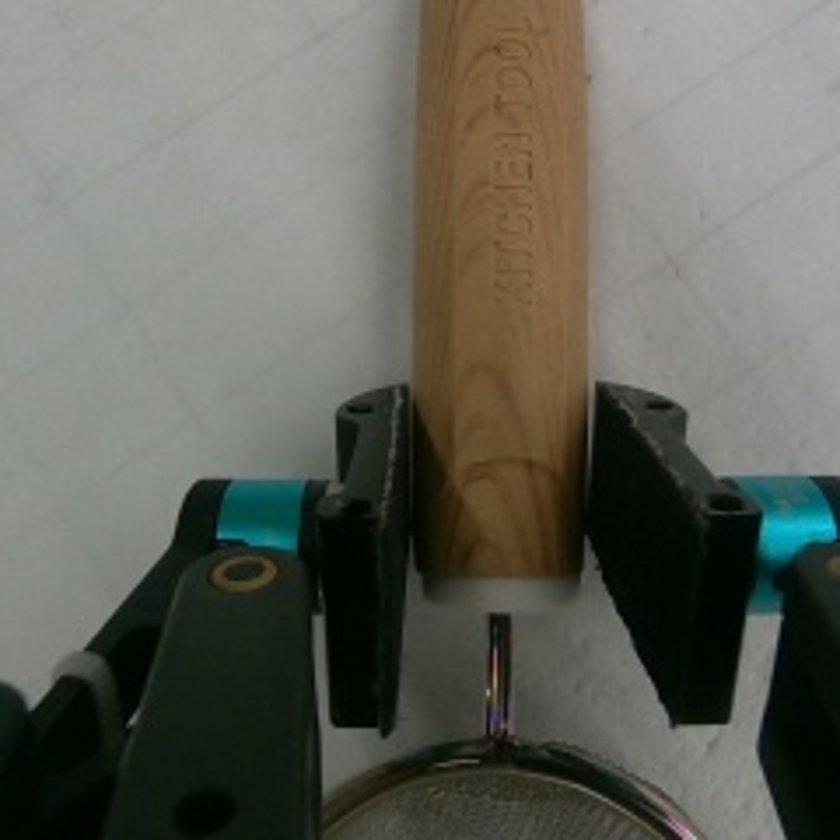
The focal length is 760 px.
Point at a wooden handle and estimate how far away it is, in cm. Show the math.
Position in the image: (502, 131)
Edge pixels: (414, 294), (586, 294)
Apparent span = 586 - 414 = 172 px
Physical span ≈ 2.0 cm
Distance = focal length * physical span / apparent span = 760 * 2.0 / 172 = 8.8 cm
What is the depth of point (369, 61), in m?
0.115
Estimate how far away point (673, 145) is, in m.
0.111
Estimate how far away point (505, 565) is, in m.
0.084
